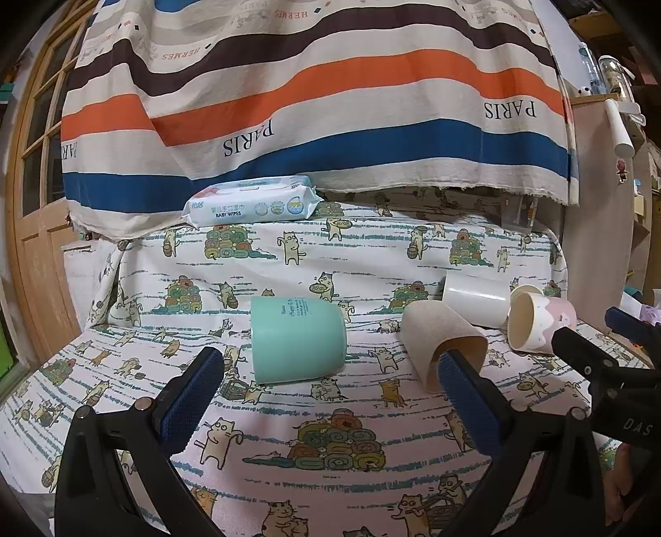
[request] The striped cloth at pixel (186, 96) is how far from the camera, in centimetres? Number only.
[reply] 29.5
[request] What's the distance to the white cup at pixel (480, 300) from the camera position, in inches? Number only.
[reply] 13.0
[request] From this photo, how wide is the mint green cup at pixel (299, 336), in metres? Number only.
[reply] 0.086
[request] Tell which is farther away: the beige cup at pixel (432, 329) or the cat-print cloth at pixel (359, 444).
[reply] beige cup
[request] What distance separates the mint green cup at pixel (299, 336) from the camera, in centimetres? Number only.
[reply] 21.9
